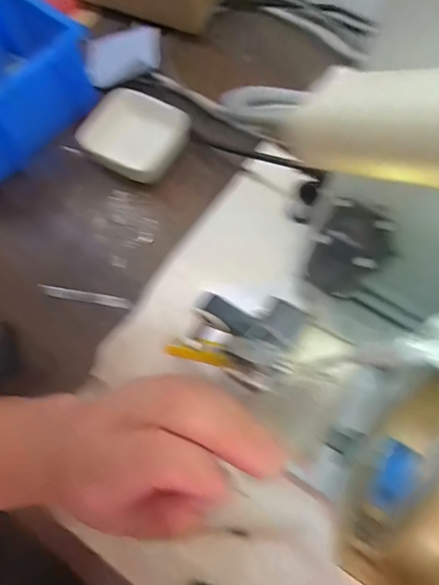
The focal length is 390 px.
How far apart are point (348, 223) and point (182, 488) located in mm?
187

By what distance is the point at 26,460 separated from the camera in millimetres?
261

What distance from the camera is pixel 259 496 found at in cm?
29.3

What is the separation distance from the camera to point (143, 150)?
397 mm

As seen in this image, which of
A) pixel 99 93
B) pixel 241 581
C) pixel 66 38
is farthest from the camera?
pixel 99 93

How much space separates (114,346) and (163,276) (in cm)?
7.5

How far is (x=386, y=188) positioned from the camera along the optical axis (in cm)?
25.1

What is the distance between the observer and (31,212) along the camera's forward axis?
406mm

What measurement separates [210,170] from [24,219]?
196 millimetres

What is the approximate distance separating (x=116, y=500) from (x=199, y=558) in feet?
0.488

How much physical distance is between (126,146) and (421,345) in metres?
0.339

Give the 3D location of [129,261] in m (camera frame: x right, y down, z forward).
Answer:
(-0.084, -0.029, 0.372)

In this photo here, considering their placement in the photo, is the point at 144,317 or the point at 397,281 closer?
the point at 397,281

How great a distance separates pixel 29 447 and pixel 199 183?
27.9 centimetres

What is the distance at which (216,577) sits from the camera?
284mm

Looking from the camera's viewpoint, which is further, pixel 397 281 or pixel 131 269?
pixel 131 269

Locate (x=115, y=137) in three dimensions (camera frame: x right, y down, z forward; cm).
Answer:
(-10.3, -15.4, 39.3)

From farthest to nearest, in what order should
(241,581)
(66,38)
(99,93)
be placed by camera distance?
(99,93), (66,38), (241,581)

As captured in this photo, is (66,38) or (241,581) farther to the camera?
(66,38)

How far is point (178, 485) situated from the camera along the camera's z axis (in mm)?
163

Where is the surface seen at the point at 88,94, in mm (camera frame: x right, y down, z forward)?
(-140, -213, 426)

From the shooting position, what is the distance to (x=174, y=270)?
0.355 meters

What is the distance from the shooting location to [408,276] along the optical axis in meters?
0.282
